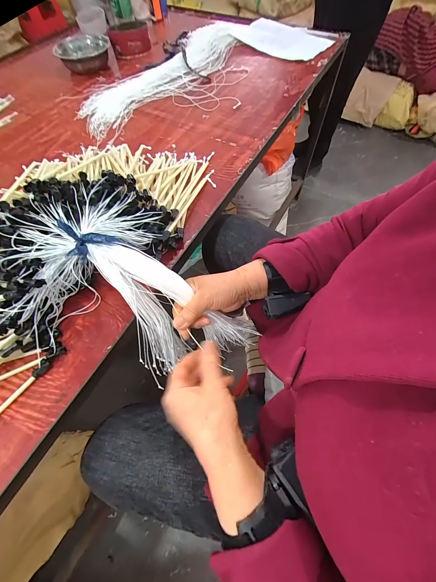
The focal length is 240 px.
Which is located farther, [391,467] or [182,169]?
[182,169]

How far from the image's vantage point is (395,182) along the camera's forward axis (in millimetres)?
1425

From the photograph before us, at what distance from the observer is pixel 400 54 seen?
1463mm

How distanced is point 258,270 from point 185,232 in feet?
0.498

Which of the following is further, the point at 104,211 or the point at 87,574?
the point at 87,574

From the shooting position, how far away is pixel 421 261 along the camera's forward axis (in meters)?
0.156

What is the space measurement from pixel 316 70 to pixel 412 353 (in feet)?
2.896

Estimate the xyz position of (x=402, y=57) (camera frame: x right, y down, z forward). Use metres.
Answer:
(1.135, -1.435, 1.468)

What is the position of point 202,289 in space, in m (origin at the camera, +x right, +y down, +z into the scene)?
(-0.022, -0.002, 0.332)

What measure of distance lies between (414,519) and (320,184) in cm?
157.4

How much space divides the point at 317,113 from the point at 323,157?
46.0 cm

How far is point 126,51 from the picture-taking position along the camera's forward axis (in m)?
0.739

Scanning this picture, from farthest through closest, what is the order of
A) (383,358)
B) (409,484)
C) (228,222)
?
(228,222) > (383,358) > (409,484)

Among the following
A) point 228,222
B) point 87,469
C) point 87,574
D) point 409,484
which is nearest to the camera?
point 409,484

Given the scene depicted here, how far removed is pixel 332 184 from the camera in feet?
4.634

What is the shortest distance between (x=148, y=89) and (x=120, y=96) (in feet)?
0.247

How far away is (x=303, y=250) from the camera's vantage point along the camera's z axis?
1.100ft

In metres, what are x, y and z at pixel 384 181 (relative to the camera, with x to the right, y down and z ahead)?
(0.995, -0.655, 1.425)

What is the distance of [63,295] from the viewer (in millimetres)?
348

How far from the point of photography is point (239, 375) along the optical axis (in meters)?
0.880

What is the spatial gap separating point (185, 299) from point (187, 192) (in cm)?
22.0

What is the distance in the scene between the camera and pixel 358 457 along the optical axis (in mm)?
132

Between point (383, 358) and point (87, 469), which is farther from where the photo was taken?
point (87, 469)
